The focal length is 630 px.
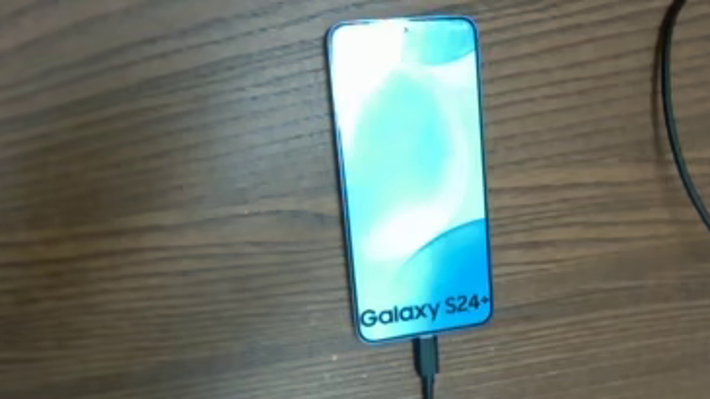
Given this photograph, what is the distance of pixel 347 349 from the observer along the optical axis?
326 millimetres

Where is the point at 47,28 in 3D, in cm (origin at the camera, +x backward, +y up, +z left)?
(-28.5, 7.4, 13.4)

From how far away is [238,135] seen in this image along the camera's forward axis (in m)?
0.306

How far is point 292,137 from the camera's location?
1.021 ft

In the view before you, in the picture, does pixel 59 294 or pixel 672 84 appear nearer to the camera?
pixel 59 294

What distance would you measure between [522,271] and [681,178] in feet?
0.336

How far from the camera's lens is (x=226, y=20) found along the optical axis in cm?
30.1

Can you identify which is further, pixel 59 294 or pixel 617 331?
pixel 617 331

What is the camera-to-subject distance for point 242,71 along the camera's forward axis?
304mm

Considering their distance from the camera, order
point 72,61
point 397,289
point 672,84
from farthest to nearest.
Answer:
1. point 672,84
2. point 397,289
3. point 72,61

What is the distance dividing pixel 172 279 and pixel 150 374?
0.049 meters

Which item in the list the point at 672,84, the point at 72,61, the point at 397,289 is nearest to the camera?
the point at 72,61

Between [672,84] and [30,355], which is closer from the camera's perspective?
[30,355]

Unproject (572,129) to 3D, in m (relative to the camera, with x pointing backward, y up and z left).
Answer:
(-0.343, 0.038, -0.118)

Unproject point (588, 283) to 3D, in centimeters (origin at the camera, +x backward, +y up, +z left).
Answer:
(-35.4, -4.8, -13.3)

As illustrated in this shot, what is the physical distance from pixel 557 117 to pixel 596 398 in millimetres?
166

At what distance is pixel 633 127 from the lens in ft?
1.154

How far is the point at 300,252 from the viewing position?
0.316 meters

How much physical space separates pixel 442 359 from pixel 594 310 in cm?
9.5

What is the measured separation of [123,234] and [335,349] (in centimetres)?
11.9

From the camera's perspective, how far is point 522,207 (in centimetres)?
34.1

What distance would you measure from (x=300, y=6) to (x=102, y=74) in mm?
96

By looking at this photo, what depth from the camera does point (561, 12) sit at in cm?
33.7
